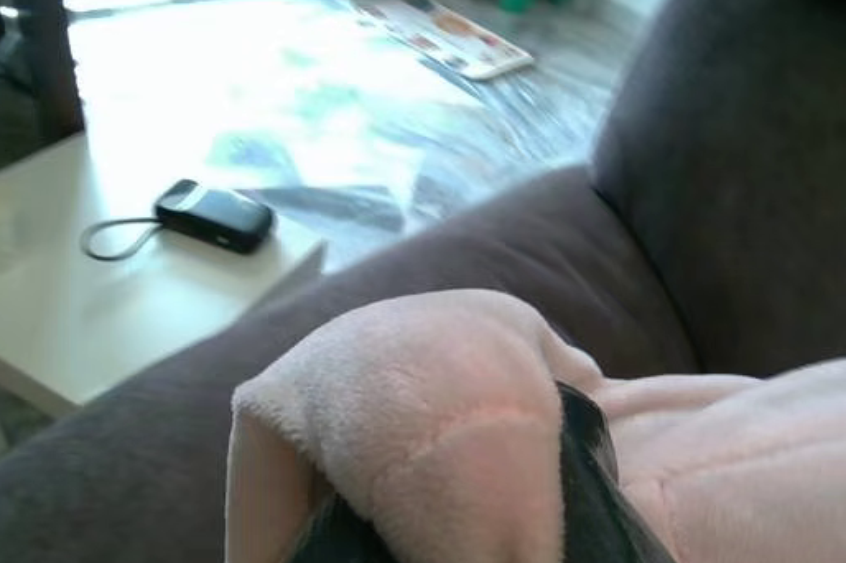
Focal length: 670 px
(1) Hit the black phone from its left side, as seen in the image: would it move toward the picture's middle?
Solution: yes
(2) If one arm comes in from the left edge of the photo and another from the right, which arm is nearer to the black phone, right or left?
Solution: left
